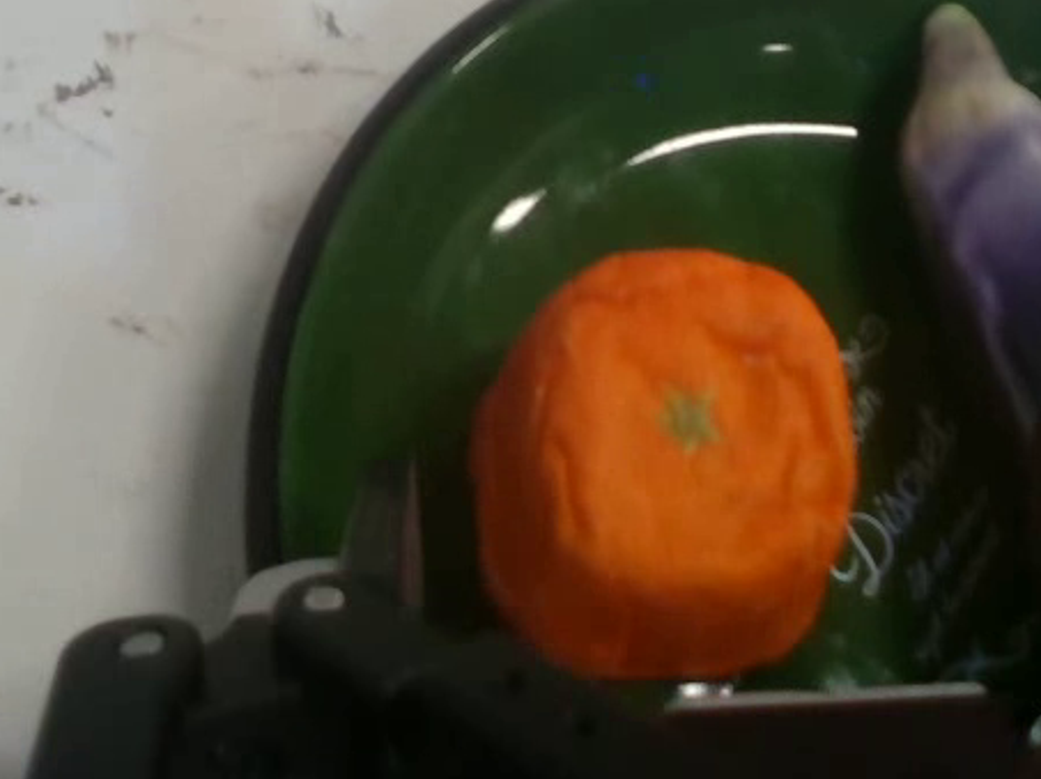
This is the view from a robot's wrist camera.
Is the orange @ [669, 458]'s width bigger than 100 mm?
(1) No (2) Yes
1
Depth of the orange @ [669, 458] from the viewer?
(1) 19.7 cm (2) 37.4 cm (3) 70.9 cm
1
